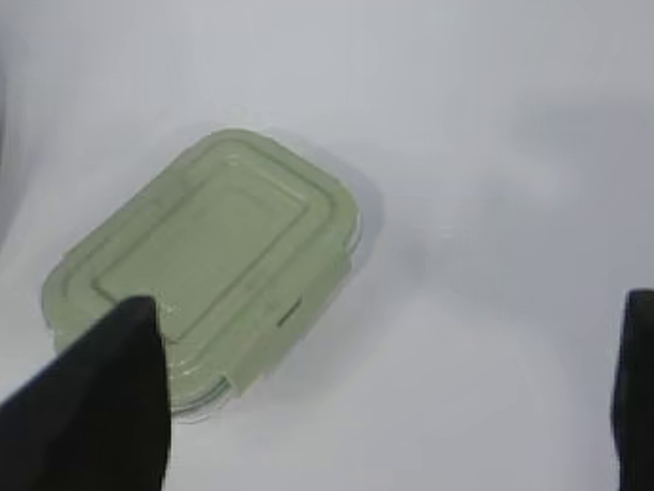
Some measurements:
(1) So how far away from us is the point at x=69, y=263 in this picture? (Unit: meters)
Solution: about 0.444 m
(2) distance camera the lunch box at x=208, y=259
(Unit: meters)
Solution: about 0.439 m
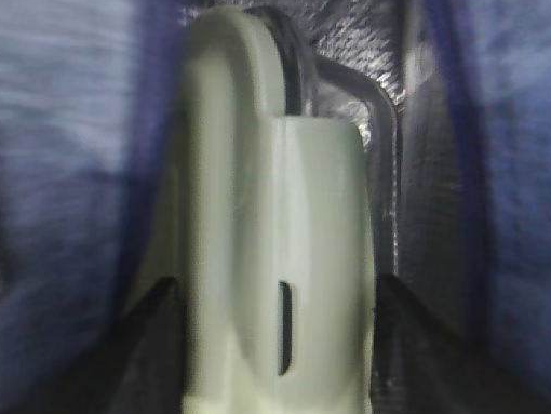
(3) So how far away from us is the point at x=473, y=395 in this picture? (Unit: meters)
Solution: about 0.074 m
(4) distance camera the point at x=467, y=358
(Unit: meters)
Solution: about 0.085 m
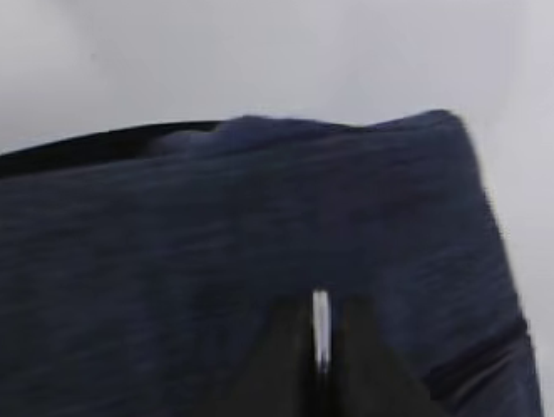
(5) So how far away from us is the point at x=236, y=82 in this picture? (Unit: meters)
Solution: about 0.341 m
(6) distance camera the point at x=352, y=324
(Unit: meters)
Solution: about 0.110 m
